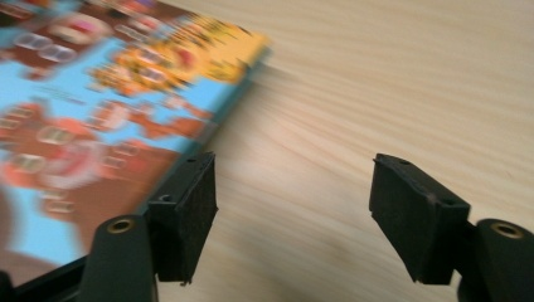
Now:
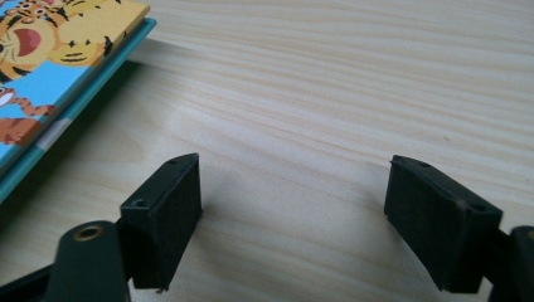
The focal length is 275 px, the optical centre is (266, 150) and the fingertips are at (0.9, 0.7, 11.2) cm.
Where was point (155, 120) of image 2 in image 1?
[264, 130]
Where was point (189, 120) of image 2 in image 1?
[292, 133]
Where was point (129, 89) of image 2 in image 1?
[242, 102]
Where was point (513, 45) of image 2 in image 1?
out of view
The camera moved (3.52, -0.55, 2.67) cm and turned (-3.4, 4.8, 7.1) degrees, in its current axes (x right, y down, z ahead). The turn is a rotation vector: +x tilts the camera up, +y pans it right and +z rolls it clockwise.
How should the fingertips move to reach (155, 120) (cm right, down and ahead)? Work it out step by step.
In image 1: (264, 130)
Lens distortion: small
Corrected for the turn = (264, 130) rotated by (3.4, -4.8, -7.1) degrees = (237, 115)
Disparity in x = 237 − 155 = 82 px
Pixels from centre = 237 − 266 = -29 px
Depth = (focal length × move right − pixels from centre × move ahead) ÷ disparity = (275 × 3.52 − (-29) × 2.67) ÷ 82 = (968 − (-77.43)) ÷ 82 = 1045.43 ÷ 82 = 12.7 cm
Right of the camera = (x − centre x) × depth ÷ focal length = (155 − 266) × 12.7 ÷ 275 = -5.1 cm
Down from the camera = (y − centre y) × depth ÷ focal length = (120 − 150) × 12.7 ÷ 275 = -1.4 cm
Offset = (right, down, depth) − fingertips = (-5.1, -1.4, 12.7) − (0.9, 0.7, 11.2) = (-6.0, -2.1, 1.5) cm
Would closing now pinch that exact spot? no
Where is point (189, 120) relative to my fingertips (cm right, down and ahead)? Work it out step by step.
In image 1: (292, 133)
Lens distortion: small
Corrected for the turn = (292, 133) rotated by (3.4, -4.8, -7.1) degrees = (266, 115)
Disparity in x = 266 − 189 = 77 px
Pixels from centre = 266 − 266 = 0 px
Depth = (focal length × move right − pixels from centre × move ahead) ÷ disparity = (275 × 3.52 − 0 × 2.67) ÷ 77 = (968 − 0) ÷ 77 = 968 ÷ 77 = 12.6 cm
Right of the camera = (x − centre x) × depth ÷ focal length = (189 − 266) × 12.6 ÷ 275 = -3.5 cm
Down from the camera = (y − centre y) × depth ÷ focal length = (120 − 150) × 12.6 ÷ 275 = -1.4 cm
Offset = (right, down, depth) − fingertips = (-3.5, -1.4, 12.6) − (0.9, 0.7, 11.2) = (-4.4, -2.1, 1.4) cm
Would closing now pinch that exact spot? no
